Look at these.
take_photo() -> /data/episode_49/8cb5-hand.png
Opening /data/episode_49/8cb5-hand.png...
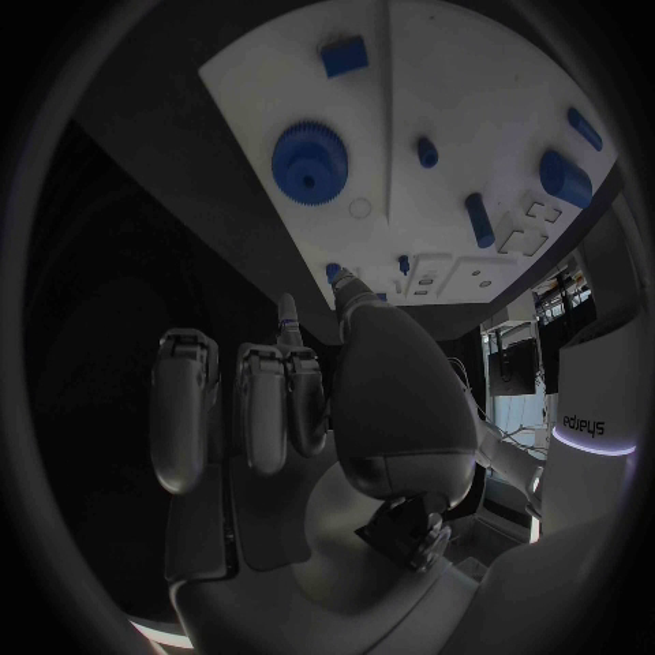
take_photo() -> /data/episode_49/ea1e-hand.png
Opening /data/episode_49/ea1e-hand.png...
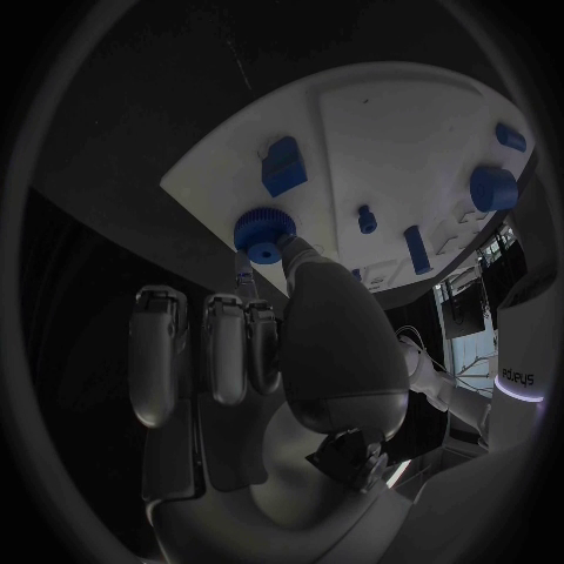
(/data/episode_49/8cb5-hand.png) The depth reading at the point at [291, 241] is 0.22 m.
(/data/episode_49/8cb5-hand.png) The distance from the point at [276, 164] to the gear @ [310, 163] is 0.03 m.
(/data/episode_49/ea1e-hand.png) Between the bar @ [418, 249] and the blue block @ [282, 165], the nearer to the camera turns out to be the blue block.
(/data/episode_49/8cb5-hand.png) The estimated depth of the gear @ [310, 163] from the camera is 0.11 m.
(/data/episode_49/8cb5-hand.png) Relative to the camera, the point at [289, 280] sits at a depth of 0.31 m.
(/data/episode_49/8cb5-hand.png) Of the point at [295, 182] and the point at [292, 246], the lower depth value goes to the point at [295, 182].
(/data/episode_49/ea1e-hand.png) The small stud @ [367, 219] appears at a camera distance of 0.10 m.
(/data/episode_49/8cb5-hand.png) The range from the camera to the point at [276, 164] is 0.12 m.
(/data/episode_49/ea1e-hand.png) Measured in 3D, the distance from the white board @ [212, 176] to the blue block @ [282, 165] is 0.06 m.
